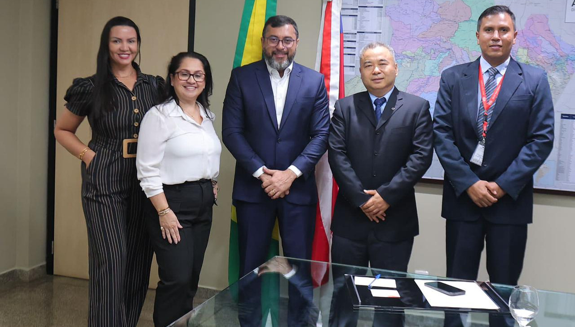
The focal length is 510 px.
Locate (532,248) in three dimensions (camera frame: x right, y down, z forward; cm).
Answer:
(154, 53, 322)

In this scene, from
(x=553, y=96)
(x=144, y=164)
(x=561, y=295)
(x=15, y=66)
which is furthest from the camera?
(x=15, y=66)

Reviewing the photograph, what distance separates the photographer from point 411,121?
2.70 meters

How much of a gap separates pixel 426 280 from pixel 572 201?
1825mm

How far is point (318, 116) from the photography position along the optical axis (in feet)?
9.53

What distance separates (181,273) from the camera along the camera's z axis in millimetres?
2486

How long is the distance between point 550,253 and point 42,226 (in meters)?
3.75

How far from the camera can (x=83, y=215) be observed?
407 centimetres

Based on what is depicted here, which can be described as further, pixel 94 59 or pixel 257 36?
pixel 94 59

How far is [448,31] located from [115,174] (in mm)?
2218

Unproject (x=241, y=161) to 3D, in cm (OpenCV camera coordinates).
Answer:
(-25, -1, 283)

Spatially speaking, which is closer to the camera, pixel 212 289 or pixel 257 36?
pixel 257 36

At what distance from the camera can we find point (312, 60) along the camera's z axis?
11.6 feet

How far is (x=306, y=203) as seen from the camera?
2.88m

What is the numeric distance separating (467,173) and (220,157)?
1.84 m

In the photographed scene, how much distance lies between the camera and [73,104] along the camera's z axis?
8.46ft

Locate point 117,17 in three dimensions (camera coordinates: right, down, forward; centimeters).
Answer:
(-87, -74, 262)

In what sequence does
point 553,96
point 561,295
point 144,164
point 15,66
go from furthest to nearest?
point 15,66, point 553,96, point 144,164, point 561,295

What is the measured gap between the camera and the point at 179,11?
3785 mm

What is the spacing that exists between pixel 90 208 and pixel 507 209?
2.07 m

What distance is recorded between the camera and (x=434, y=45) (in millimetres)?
3316

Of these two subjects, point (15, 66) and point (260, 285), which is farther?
point (15, 66)

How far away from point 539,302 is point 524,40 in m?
2.00
